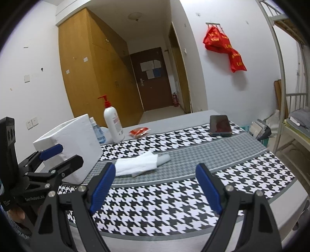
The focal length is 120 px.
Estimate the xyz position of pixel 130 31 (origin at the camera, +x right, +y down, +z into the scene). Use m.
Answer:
(-0.679, -2.788, 2.357)

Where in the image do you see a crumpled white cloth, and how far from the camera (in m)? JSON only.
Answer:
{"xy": [135, 164], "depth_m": 0.284}

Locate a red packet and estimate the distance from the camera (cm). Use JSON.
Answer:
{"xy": [139, 131], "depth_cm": 46.5}

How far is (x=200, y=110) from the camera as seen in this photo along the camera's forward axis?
5.391ft

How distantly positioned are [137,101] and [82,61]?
2.251 m

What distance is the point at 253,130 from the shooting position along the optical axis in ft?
3.870

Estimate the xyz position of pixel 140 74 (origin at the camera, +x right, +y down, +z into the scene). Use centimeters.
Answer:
(-49.0, -187.3, 354.3)

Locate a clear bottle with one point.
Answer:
[98,132]

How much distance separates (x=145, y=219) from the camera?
0.162 metres

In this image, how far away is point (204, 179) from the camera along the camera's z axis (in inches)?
3.56

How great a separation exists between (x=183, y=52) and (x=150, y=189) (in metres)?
1.969

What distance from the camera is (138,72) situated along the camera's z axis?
11.560 ft

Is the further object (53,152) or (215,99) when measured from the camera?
(215,99)

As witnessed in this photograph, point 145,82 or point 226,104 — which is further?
point 145,82

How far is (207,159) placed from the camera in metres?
0.264

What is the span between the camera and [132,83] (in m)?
3.083

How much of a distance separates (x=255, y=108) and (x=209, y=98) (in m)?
0.815

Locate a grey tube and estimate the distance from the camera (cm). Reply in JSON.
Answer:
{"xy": [164, 159], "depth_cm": 29.5}

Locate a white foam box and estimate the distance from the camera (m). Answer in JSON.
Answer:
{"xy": [71, 145], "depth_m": 0.269}

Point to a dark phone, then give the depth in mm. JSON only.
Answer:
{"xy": [220, 126], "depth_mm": 368}

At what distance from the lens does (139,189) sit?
0.755 feet

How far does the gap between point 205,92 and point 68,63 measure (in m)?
1.914

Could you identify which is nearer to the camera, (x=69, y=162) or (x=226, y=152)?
(x=69, y=162)
